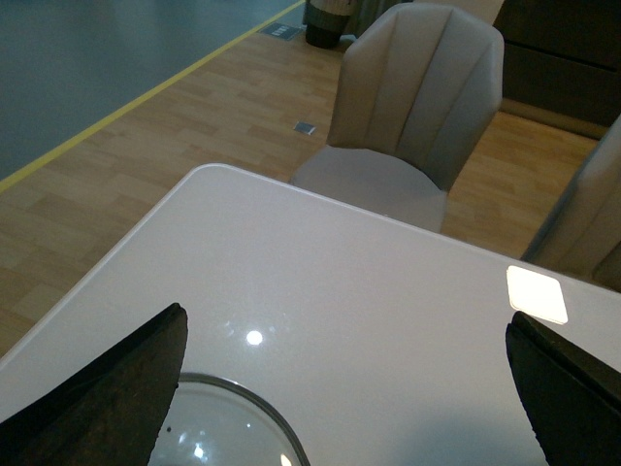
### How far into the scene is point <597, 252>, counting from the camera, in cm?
101.1 cm from the camera.

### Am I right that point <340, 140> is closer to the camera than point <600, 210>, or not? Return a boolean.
False

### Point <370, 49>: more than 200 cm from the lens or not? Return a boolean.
False

